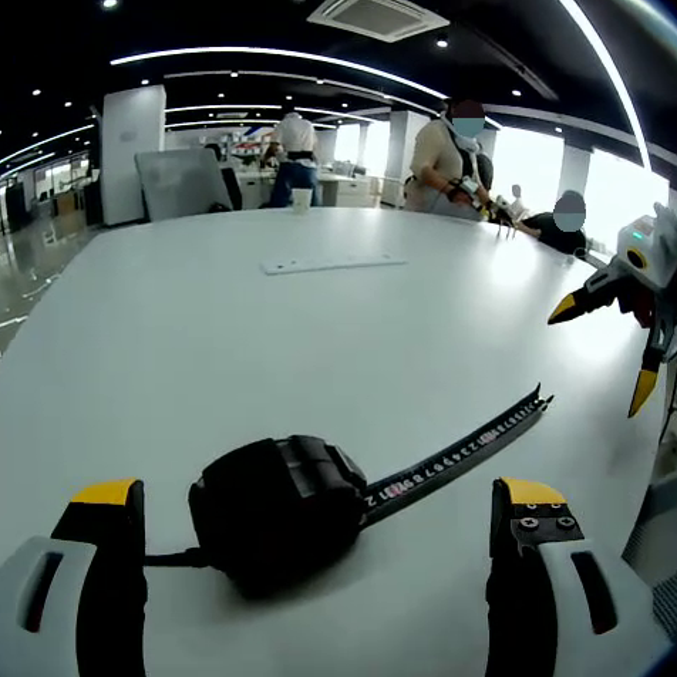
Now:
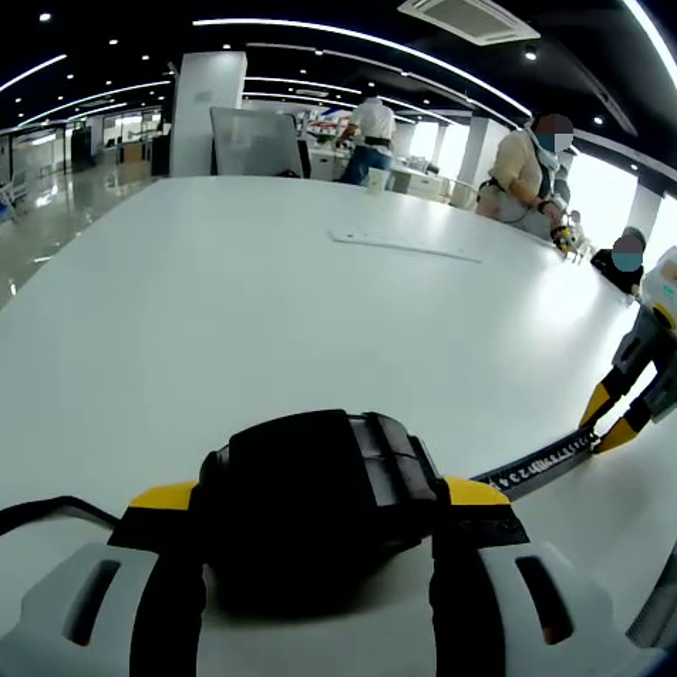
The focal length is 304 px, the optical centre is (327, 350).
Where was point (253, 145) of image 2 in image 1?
[181, 180]
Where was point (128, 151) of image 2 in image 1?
[61, 202]
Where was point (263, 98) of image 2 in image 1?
[185, 128]
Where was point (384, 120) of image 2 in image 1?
[304, 133]
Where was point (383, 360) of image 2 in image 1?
[331, 376]
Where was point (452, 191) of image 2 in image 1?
[382, 188]
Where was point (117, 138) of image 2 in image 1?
[49, 190]
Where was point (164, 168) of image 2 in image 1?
[98, 215]
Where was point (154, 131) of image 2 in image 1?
[84, 178]
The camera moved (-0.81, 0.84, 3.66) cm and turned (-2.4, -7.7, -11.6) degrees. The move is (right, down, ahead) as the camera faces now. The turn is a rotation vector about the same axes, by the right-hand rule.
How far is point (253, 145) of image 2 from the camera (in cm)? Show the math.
Match in image 1: (181, 180)
Lens distortion: too large to triangulate
Depth by eye ≈ 94.6 cm
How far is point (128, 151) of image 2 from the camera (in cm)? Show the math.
Match in image 1: (61, 202)
Lens distortion: too large to triangulate
Depth by eye ≈ 325.5 cm
